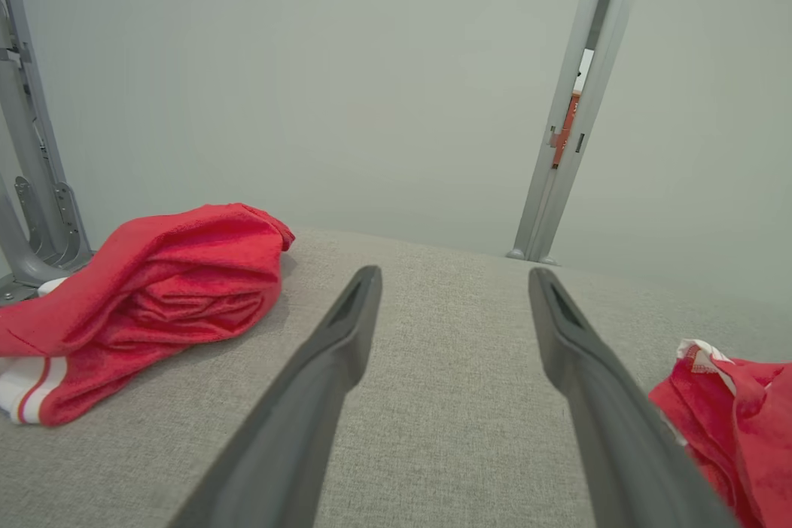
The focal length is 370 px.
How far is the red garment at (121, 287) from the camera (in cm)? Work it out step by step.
Actual size: about 8.0 cm
Endpoints: (101, 247), (158, 359)
Apparent size = sqrt((158 - 101)^2 + (359 - 247)^2) = 126 px
Depth = focal length * actual size / apparent size = 370 * 8.0 / 126 = 23.5 cm
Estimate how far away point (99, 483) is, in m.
0.177
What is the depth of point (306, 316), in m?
0.302
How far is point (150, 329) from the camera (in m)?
0.229
